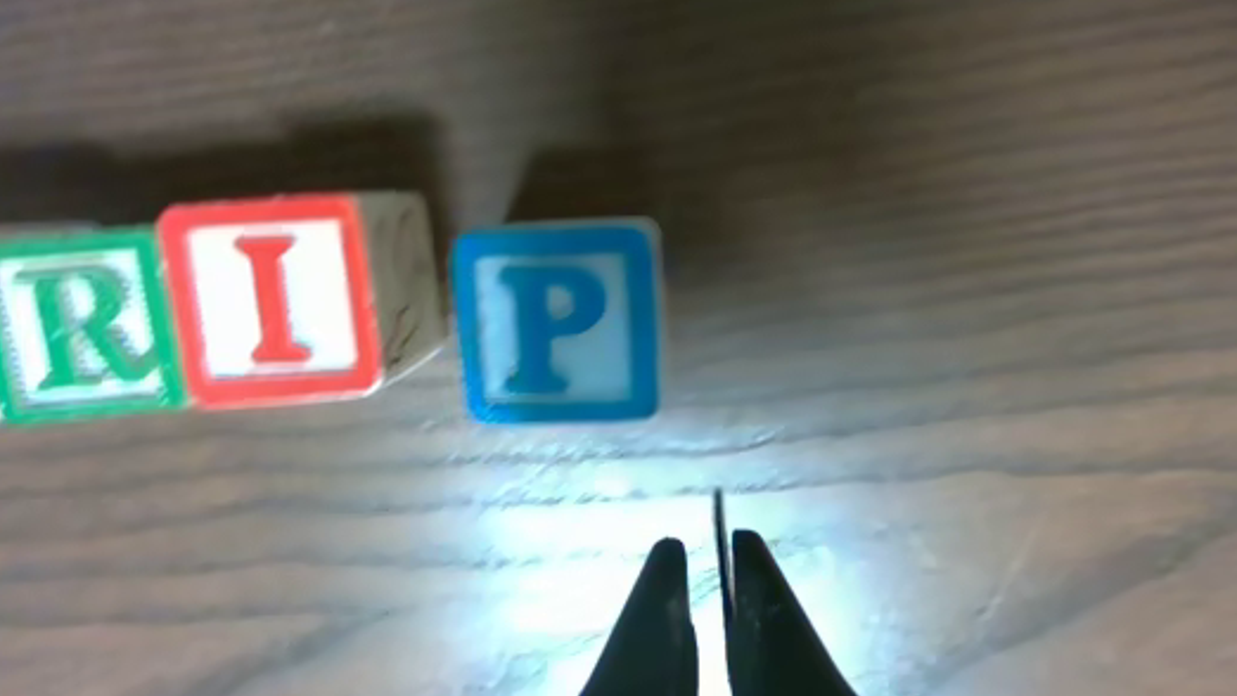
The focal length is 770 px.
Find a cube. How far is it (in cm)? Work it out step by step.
Pixel: (69, 297)
Opposite edges: (63, 232), (83, 418)
Size in pixels = sqrt((83 - 63)^2 + (418 - 232)^2) = 187 px
True size: about 2.8 cm
Distance from the camera = focal length * true size / size in pixels = 770 * 2.8 / 187 = 11.5 cm
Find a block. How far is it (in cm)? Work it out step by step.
Pixel: (553, 280)
Opposite edges: (458, 328), (661, 317)
Size in pixels = sqrt((661 - 458)^2 + (328 - 317)^2) = 203 px
True size: about 3.0 cm
Distance from the camera = focal length * true size / size in pixels = 770 * 3.0 / 203 = 11.4 cm
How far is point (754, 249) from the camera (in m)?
0.14
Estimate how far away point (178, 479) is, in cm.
15.0
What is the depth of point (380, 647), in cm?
15.6
